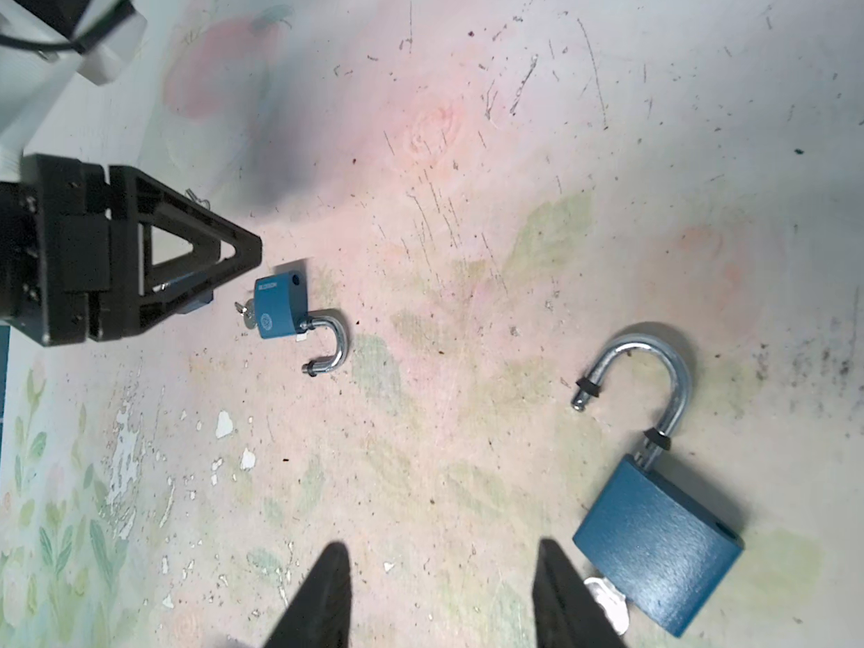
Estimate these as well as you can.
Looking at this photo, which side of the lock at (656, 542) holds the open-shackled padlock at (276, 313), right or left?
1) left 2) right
1)
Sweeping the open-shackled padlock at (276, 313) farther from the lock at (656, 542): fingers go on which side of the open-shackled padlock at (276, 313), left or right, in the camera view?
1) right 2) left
1)
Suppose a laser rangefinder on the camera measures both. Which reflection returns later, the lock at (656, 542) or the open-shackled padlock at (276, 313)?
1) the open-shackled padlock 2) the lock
1)
